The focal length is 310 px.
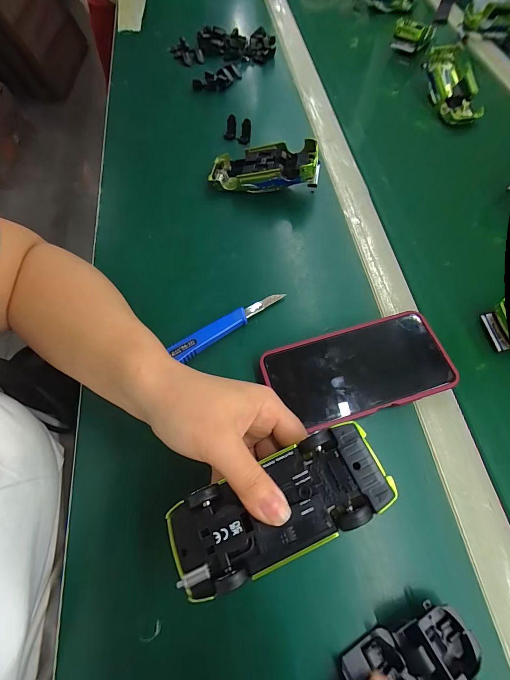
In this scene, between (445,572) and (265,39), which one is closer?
(445,572)

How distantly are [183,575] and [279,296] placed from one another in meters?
0.240

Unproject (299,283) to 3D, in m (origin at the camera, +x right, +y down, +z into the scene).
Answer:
(0.048, -0.061, 0.330)

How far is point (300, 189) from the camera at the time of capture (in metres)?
0.388

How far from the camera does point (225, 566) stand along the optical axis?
0.171m

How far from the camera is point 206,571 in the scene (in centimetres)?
17.2

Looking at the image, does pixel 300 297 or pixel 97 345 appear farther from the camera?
pixel 300 297

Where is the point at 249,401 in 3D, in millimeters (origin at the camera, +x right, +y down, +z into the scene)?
(-3, 39, 196)

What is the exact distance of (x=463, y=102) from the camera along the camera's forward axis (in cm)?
45.6

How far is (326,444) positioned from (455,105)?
569 mm

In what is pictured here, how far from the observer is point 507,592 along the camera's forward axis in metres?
0.219

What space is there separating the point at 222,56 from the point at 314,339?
55.8 centimetres

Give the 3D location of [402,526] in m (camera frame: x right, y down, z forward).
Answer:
(0.113, 0.143, 0.235)

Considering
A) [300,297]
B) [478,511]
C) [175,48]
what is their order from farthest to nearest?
[175,48], [300,297], [478,511]

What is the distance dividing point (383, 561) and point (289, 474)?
12.1 centimetres

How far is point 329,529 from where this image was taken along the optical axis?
16.9cm

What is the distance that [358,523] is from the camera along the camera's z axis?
16.3 cm

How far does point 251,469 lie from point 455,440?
195 mm

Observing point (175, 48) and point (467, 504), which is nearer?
point (467, 504)

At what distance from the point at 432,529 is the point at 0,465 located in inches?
12.02

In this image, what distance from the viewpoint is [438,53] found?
1.495ft

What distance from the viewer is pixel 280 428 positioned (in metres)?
0.206

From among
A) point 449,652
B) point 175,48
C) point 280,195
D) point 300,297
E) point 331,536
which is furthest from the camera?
point 175,48
